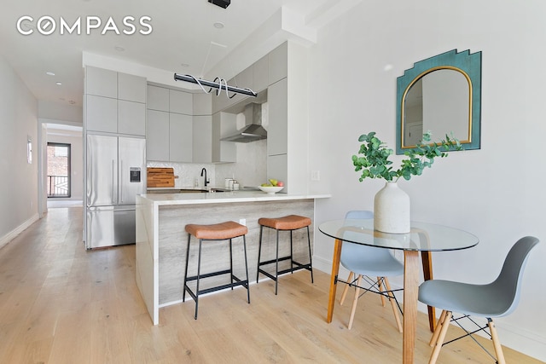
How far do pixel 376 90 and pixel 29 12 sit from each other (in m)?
4.08

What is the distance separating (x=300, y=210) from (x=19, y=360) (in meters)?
2.57

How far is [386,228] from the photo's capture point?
5.78 ft

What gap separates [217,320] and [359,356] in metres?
1.06

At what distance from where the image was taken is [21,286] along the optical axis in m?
2.72

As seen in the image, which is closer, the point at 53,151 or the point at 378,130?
the point at 378,130

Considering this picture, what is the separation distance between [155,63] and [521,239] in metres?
5.16

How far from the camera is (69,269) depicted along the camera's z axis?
3.25 metres

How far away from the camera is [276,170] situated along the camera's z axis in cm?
346

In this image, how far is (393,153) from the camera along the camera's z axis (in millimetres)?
2533

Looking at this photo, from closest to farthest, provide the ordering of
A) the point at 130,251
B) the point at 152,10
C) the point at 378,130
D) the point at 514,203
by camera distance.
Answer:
the point at 514,203 → the point at 378,130 → the point at 152,10 → the point at 130,251

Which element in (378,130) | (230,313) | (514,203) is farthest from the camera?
(378,130)

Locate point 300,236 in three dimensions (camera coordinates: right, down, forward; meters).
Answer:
(0.33, 0.65, 3.28)

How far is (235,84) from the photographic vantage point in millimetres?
4395

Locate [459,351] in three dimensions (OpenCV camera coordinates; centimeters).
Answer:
(121, 110, 177)

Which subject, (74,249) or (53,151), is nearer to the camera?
(74,249)

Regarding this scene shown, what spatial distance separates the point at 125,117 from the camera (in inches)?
174

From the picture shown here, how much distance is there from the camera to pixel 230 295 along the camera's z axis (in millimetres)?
2576

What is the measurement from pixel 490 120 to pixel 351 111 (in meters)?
1.26

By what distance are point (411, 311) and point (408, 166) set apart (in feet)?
2.75

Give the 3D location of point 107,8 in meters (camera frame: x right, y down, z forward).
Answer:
(-1.92, -2.02, 3.16)

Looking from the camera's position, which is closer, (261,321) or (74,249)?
(261,321)

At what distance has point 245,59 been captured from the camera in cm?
395
